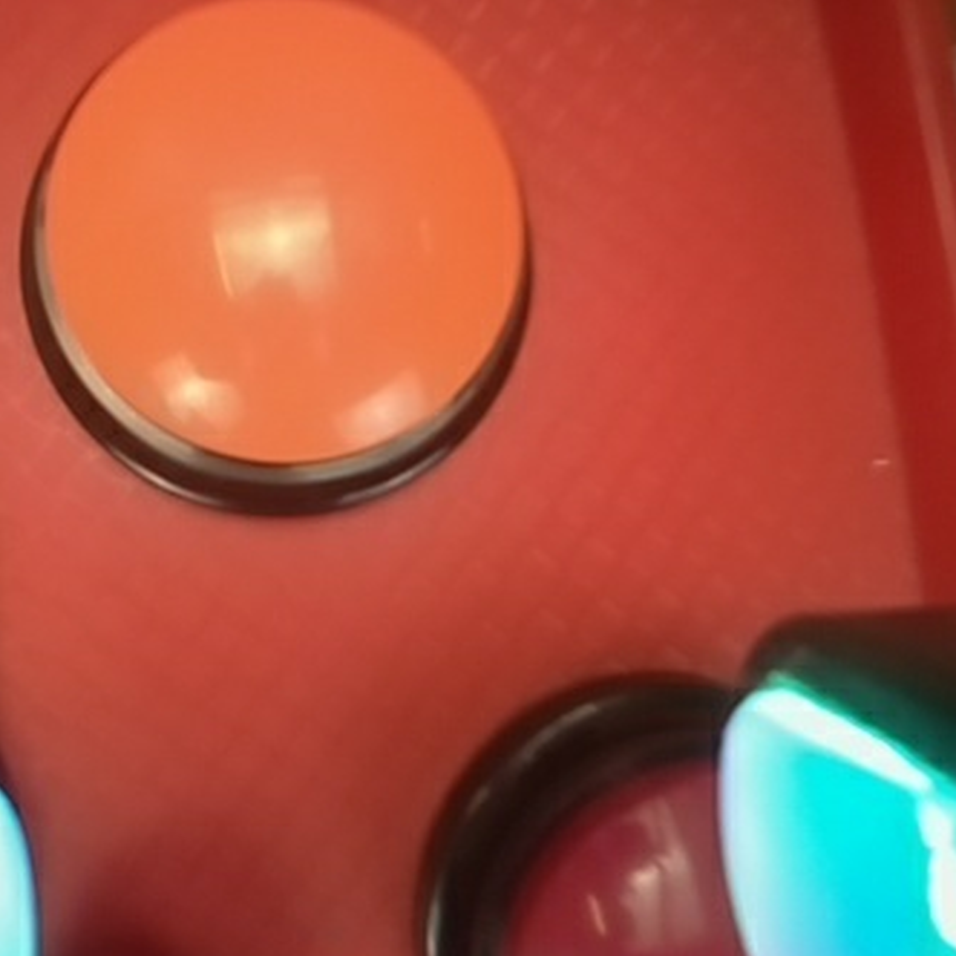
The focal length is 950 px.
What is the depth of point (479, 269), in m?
0.143
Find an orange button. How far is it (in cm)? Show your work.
Position in the image: (277, 237)
Edges: (27, 251), (525, 251)
Apparent size = 525 - 27 = 498 px
Actual size: about 7.4 cm
Distance = focal length * actual size / apparent size = 950 * 7.4 / 498 = 14.1 cm
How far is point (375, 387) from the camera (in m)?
0.139
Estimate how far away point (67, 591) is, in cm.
16.5
